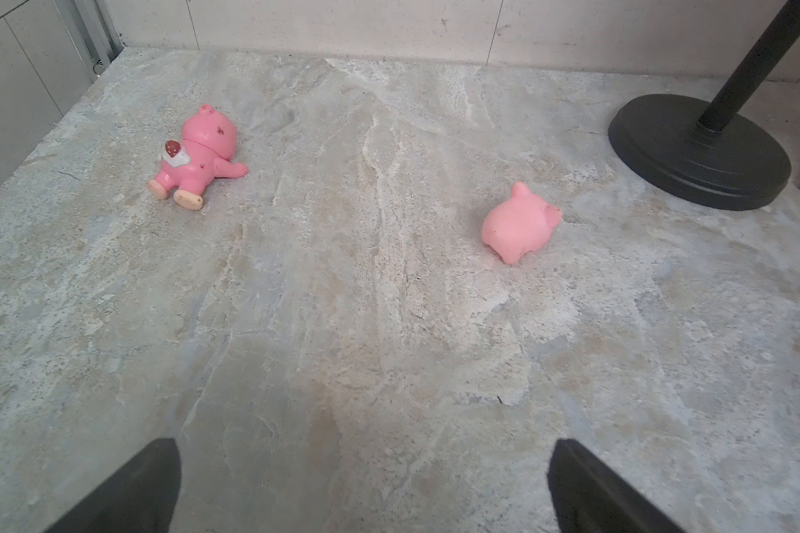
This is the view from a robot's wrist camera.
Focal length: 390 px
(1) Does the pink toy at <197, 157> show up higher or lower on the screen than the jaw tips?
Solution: higher
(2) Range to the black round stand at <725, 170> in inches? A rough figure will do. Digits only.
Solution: 10
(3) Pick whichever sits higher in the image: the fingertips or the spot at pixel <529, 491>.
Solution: the fingertips
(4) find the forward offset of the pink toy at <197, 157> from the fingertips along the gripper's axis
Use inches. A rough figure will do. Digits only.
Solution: 7
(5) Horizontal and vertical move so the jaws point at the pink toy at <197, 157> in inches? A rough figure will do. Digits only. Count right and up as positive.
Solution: -4, 1
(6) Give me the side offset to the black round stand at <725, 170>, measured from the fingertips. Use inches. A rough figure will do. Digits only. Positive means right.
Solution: 10
